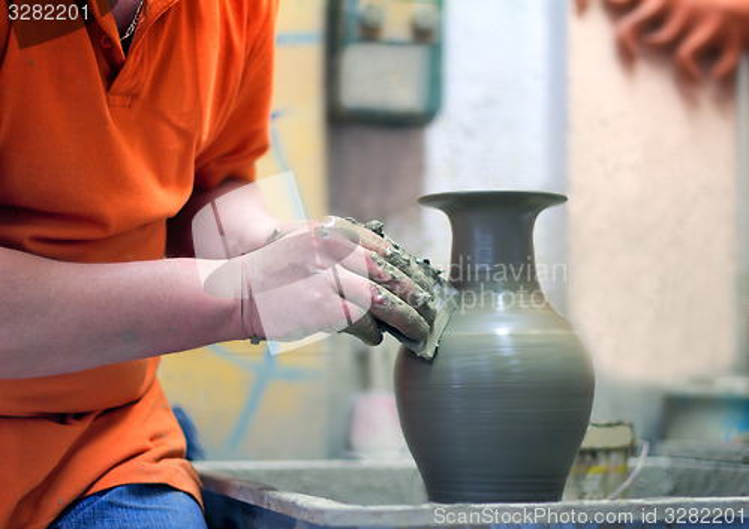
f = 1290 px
The real width of the clay vase is roughly 164 millimeters.
The range from the camera to the clay vase is 1078 millimeters.
The physical length of the clay vase comes to roughly 260 millimeters.
